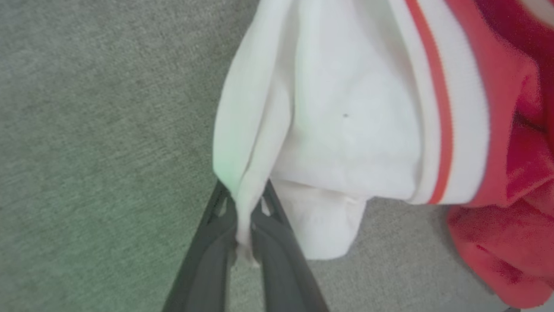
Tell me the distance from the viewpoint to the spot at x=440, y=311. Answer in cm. approximately 17.2 cm
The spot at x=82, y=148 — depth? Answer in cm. approximately 9.8 cm
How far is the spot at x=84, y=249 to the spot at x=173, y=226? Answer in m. approximately 0.034 m
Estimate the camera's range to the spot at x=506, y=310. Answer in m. approximately 0.191 m
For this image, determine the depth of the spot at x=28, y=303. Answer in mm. approximately 105 mm
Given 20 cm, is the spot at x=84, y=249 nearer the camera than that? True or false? true
